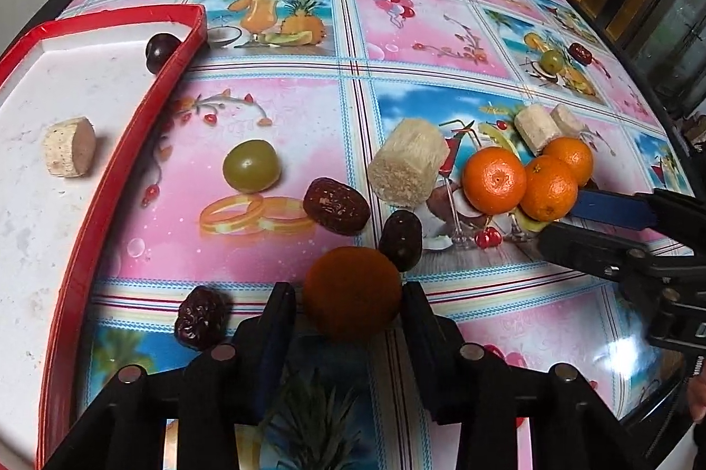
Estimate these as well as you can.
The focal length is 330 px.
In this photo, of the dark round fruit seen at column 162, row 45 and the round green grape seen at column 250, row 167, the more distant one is the dark round fruit.
